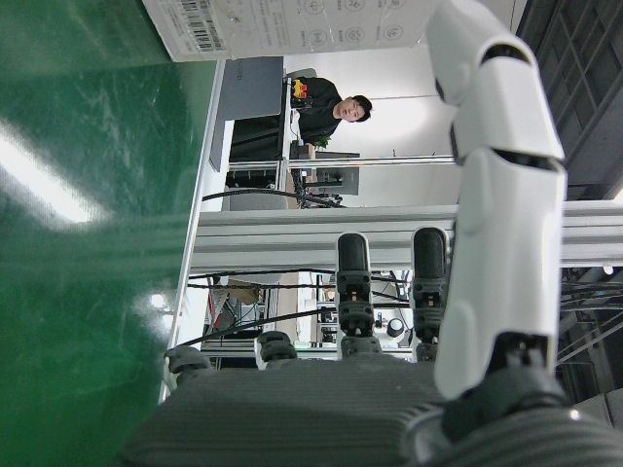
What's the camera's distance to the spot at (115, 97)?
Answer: 204 mm, roughly.
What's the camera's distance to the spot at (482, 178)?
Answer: 81 mm, roughly.
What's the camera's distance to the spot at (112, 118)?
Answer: 201 mm, roughly.
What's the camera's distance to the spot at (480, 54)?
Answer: 93 mm, roughly.
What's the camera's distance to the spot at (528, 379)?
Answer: 67 mm, roughly.
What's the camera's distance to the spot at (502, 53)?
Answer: 93 mm, roughly.
